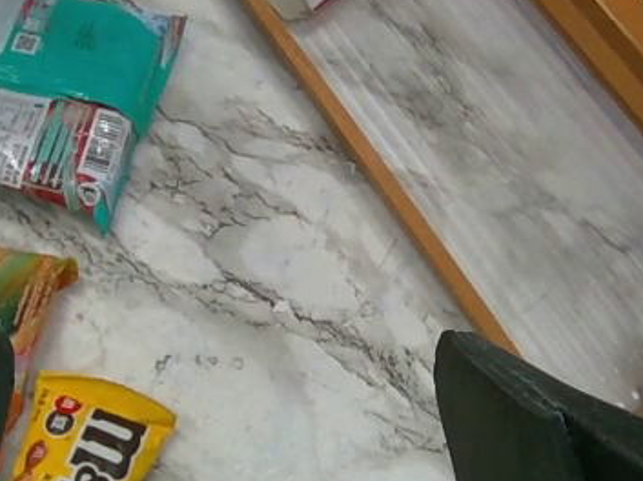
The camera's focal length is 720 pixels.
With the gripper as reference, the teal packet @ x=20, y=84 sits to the left.
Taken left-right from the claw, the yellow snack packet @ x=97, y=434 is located 6cm to the left.
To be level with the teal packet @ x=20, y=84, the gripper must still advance 21cm.
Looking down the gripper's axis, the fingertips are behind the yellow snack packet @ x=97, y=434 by 6cm.
